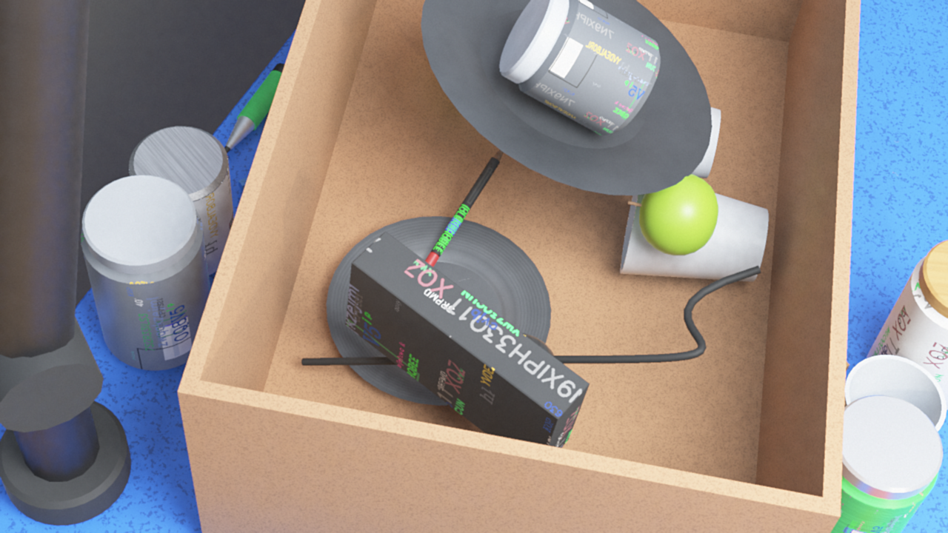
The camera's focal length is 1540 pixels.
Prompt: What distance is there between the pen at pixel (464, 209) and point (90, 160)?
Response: 1.6 feet

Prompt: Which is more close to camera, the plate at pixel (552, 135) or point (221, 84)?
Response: The plate at pixel (552, 135)

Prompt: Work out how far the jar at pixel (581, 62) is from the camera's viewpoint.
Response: 3.6 feet

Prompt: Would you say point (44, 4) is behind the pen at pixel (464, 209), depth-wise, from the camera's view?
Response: Nope

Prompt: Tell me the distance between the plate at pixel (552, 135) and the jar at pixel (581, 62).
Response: 0.2 feet

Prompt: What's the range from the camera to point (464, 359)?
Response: 3.4 feet

